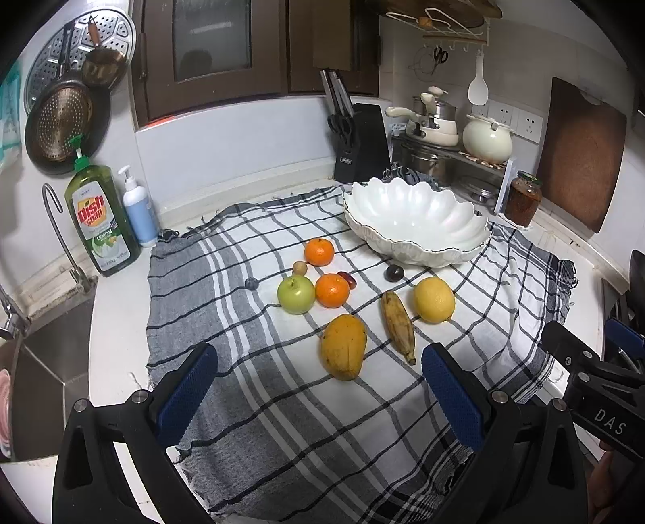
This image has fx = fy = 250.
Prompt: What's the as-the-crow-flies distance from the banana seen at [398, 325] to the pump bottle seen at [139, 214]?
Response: 520 millimeters

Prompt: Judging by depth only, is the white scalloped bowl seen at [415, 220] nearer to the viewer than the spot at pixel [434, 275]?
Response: No

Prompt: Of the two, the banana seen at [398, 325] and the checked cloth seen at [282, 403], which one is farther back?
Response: The banana

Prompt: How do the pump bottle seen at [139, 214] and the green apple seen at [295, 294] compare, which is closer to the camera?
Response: The green apple

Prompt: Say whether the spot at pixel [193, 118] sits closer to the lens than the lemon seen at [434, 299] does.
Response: No

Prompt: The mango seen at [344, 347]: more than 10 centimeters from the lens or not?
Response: Yes

